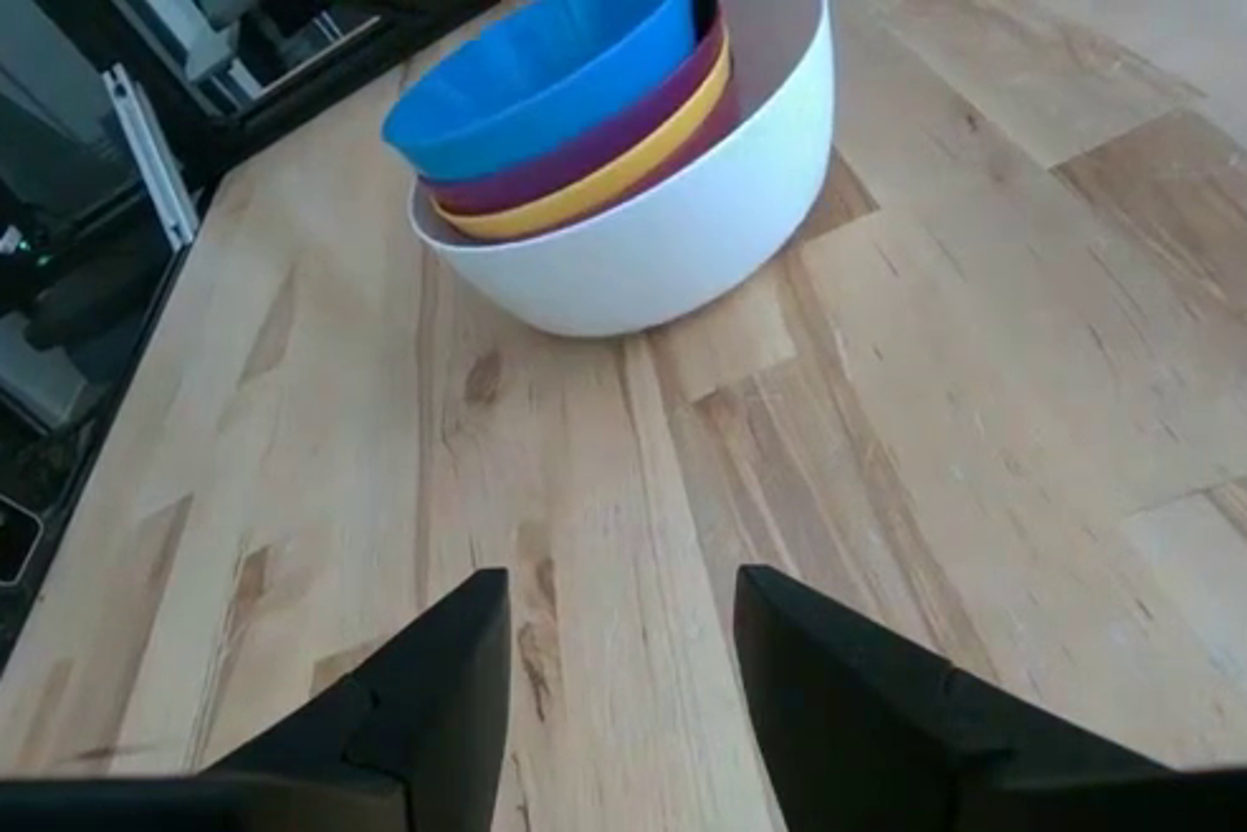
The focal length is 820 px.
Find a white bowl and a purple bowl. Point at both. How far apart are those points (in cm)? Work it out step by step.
White bowl: at (600, 279), depth: about 25.0 cm
Purple bowl: at (471, 198), depth: about 26.1 cm
Difference in the image plane: about 4.9 cm
Depth difference = 26.1 - 25.0 = 1.1 cm
Straight-line distance = sqrt(difference in the image plane^2 + depth difference^2) = sqrt(4.9^2 + 1.1^2) = 5.0 cm
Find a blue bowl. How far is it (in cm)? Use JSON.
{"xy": [545, 110], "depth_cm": 23.5}
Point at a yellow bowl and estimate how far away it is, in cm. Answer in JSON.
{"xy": [588, 193], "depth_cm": 24.3}
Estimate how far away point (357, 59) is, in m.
0.66
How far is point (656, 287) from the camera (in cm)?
25.2
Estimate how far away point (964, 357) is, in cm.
22.1
